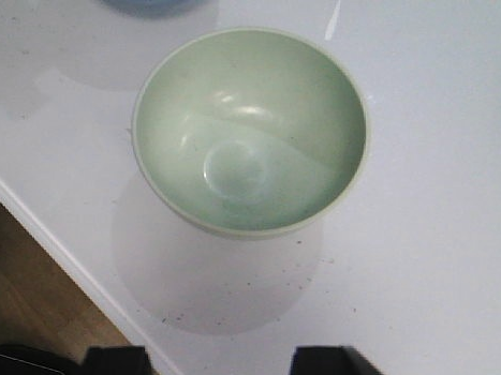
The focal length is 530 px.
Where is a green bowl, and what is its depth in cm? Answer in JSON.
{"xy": [249, 131], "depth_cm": 34.3}
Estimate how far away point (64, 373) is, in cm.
102.7
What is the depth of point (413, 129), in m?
0.37
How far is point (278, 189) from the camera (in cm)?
33.5
